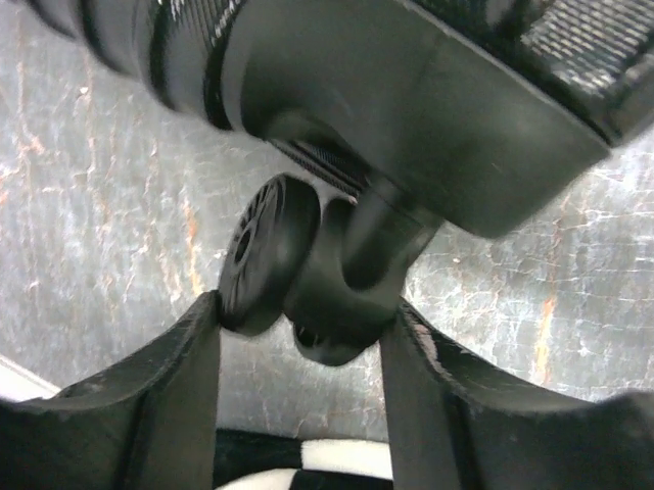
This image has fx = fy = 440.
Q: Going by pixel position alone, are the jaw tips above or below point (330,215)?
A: The jaw tips appear below point (330,215) in the picture.
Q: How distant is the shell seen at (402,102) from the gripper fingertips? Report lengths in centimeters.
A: Looks like 8.4 cm.
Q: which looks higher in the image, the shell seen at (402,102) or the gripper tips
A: In the image, the shell seen at (402,102) appears higher than the gripper tips.
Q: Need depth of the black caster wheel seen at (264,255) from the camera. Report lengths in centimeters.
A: 11.5 cm.
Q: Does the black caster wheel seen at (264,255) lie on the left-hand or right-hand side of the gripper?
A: left
